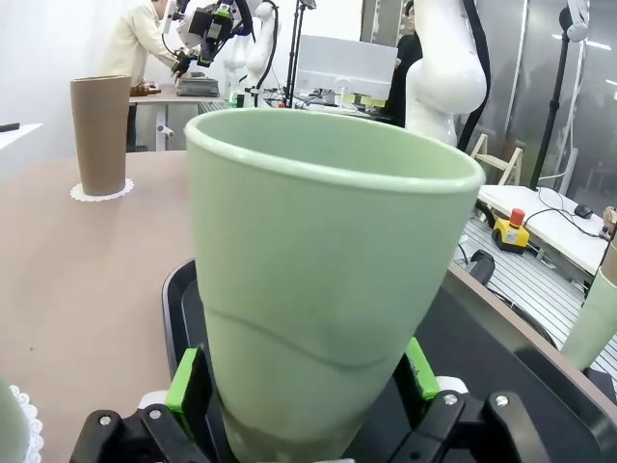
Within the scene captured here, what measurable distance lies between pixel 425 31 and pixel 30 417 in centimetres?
70.9

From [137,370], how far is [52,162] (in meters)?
0.532

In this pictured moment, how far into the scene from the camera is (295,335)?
3.25 inches

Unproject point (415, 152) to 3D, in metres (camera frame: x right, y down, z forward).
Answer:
(0.040, -0.030, 0.122)

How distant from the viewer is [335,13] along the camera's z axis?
2565mm

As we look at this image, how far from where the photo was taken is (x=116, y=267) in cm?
28.5

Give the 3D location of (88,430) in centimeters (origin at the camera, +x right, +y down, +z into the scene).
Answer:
(-6.5, 5.9, 7.8)

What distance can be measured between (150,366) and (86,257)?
15.6 centimetres

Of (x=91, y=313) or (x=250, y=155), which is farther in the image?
(x=91, y=313)

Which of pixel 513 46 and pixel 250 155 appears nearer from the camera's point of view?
pixel 250 155

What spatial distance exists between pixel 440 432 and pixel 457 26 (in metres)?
0.615

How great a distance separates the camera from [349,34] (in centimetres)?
269.1

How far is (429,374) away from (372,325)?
0.049 m

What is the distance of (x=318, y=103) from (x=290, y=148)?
2104 millimetres

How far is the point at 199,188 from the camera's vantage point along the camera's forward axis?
79mm

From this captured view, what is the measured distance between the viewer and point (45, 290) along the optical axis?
9.31 inches

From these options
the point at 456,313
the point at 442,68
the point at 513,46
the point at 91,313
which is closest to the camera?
the point at 91,313

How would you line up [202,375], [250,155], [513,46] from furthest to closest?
1. [513,46]
2. [202,375]
3. [250,155]

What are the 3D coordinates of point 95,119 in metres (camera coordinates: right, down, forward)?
(-0.252, -0.139, 0.352)

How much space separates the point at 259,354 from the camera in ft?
0.294

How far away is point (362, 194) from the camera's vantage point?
2.50 inches

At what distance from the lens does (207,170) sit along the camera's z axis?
73 mm

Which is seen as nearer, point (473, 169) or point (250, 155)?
point (250, 155)
